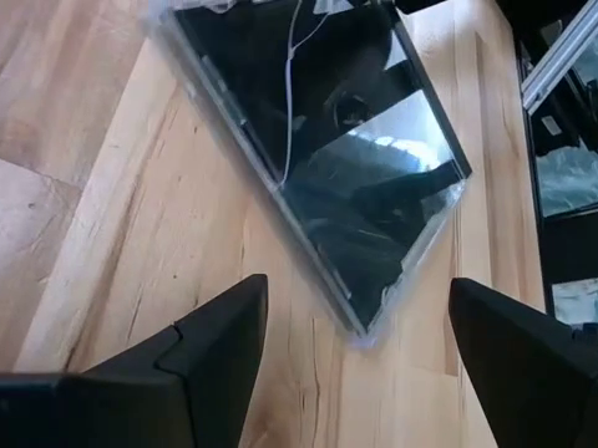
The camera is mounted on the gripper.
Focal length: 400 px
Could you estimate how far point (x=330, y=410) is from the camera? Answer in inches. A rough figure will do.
about 5 in
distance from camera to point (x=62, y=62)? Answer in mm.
about 91 mm
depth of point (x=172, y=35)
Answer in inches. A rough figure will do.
about 4 in
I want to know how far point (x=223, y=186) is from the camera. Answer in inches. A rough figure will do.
about 4 in
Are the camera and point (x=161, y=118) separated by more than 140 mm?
no
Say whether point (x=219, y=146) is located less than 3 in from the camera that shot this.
no
